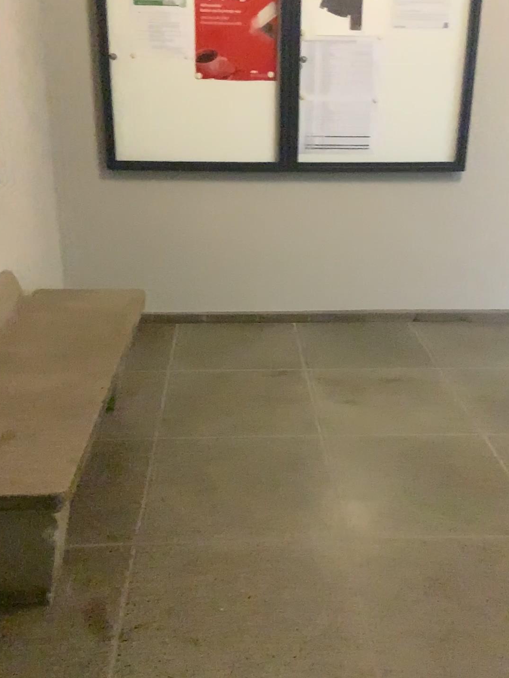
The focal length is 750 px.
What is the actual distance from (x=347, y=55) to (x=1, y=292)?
2176 mm

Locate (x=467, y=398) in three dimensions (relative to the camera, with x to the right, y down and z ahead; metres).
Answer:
(0.98, 0.27, 3.41)

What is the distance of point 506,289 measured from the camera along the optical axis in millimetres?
4362

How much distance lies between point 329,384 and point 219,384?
0.52m

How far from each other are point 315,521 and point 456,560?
48cm

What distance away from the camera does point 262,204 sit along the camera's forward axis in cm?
415

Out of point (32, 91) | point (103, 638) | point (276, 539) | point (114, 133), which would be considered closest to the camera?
point (103, 638)

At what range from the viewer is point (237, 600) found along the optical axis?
7.11ft

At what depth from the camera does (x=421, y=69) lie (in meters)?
3.91

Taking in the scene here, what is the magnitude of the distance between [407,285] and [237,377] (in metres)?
1.31

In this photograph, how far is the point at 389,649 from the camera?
198cm

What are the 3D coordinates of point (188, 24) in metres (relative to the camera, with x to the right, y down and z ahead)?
(-0.34, -1.60, 3.81)

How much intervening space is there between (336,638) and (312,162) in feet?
8.87

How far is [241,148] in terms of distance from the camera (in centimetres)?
404

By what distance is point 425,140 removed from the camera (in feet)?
13.3

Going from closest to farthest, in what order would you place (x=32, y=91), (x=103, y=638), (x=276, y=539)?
1. (x=103, y=638)
2. (x=276, y=539)
3. (x=32, y=91)

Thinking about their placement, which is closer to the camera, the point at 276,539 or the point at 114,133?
the point at 276,539

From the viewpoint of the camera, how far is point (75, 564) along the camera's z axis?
2.31 meters

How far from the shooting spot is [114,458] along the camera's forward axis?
2.91 m

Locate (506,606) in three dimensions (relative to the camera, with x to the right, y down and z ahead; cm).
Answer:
(72, 76, 213)

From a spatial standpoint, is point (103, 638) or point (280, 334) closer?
point (103, 638)

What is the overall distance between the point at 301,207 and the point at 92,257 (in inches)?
47.2

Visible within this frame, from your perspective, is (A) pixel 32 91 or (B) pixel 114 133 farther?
(B) pixel 114 133
